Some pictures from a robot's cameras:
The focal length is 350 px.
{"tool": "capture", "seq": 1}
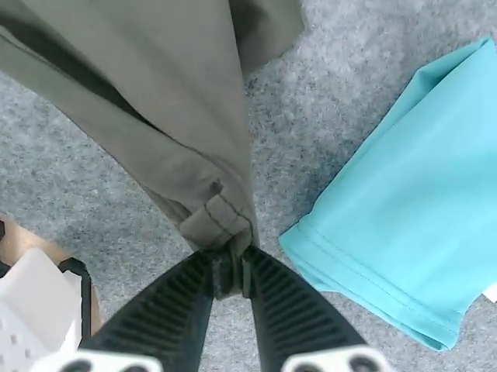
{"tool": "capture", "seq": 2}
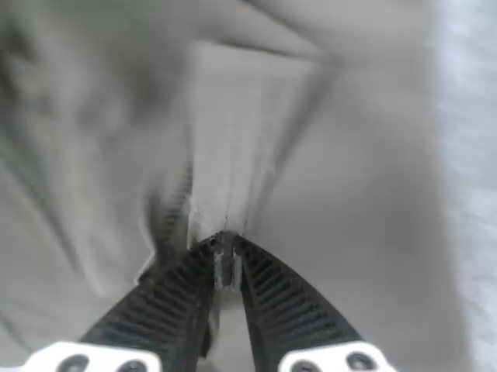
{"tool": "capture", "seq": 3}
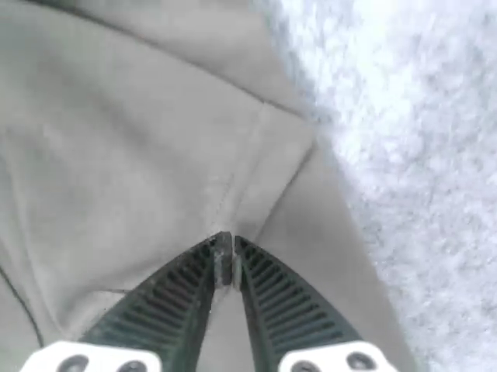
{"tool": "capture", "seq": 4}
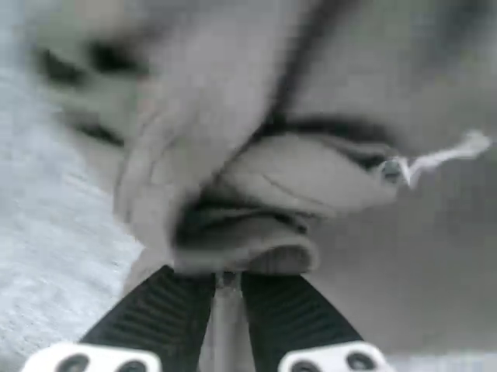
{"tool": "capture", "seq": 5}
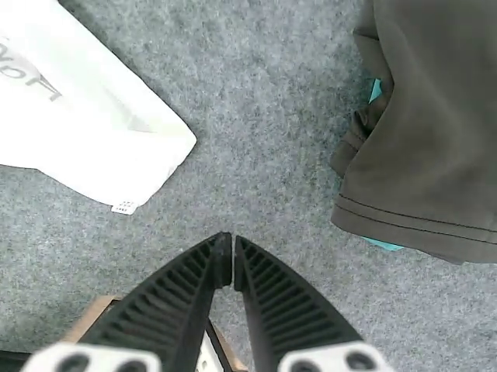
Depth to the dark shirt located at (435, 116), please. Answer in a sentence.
The z-distance from the camera to the dark shirt located at (435, 116) is 19.2 centimetres.

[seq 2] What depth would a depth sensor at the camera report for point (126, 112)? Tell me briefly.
The distance from the camera to point (126, 112) is 11.5 centimetres.

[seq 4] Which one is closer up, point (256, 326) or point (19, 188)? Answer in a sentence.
Comparing point (256, 326) and point (19, 188), the smaller distance from the camera belongs to point (256, 326).

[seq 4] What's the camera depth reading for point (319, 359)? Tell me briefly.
The distance between the lens and point (319, 359) is 7.4 centimetres.

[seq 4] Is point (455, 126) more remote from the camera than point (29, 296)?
no

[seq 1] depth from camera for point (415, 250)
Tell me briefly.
The camera is separated from point (415, 250) by 23.1 centimetres.

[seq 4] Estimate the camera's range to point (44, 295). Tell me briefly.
Measured from the camera, point (44, 295) is 18.4 centimetres away.

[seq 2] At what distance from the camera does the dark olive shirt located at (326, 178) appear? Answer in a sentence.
The photo places the dark olive shirt located at (326, 178) at a depth of 11.8 centimetres.

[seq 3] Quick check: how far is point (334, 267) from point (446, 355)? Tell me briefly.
The Euclidean distance from point (334, 267) to point (446, 355) measures 8.3 centimetres.

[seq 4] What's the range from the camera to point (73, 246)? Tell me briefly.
The range from the camera to point (73, 246) is 16.1 centimetres.

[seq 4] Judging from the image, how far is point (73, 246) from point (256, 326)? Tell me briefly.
Between point (73, 246) and point (256, 326), the distance is 11.0 centimetres.

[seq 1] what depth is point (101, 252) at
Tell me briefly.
From the lens, point (101, 252) is about 21.8 centimetres away.

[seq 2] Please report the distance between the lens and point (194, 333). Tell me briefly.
The camera is separated from point (194, 333) by 9.1 centimetres.

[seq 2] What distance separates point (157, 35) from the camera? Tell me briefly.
The depth of point (157, 35) is 10.4 centimetres.

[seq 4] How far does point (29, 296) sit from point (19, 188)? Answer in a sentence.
A straight line from point (19, 188) to point (29, 296) would be 7.4 centimetres long.

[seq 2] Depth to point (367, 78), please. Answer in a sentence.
Seen from the camera, point (367, 78) lies at a depth of 10.4 centimetres.

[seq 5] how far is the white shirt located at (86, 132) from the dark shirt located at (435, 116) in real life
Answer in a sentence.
As the crow flies, the dark shirt located at (435, 116) to the white shirt located at (86, 132) is 21.0 centimetres.

